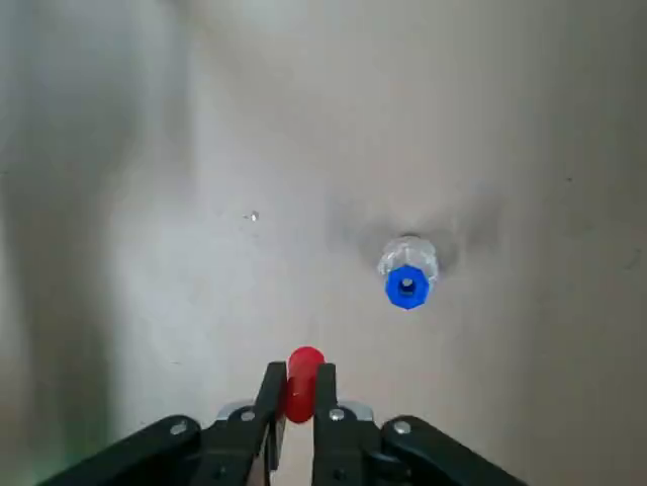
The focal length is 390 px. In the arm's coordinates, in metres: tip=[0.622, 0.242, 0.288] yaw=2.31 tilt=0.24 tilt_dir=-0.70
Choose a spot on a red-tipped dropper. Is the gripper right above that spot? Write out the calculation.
Red-tipped dropper: pixel (303, 389)
Spot straight below the gripper: (303, 382)
Offset right in the image: about 0.005 m
Offset up in the image: about 0.005 m
Image right, in the arm's axes = (cos(yaw), sin(yaw)) = (cos(2.31), sin(2.31)) = (-0.674, 0.739)
Image up, in the arm's axes = (-sin(yaw), cos(yaw)) = (-0.739, -0.674)
Move = offset right * image right + offset up * image up = 0.005 * (-0.674, 0.739) + 0.005 * (-0.739, -0.674) = (-0.007, 0.000) m
New position = tip + move = (0.622, 0.242) + (-0.007, 0.000) = (0.615, 0.242) m
Distance to move = sqrt((-0.007)^2 + 0.000^2) = 0.007 m
Lined up (within 0.02 m)? 0.007 < 0.02, so yes
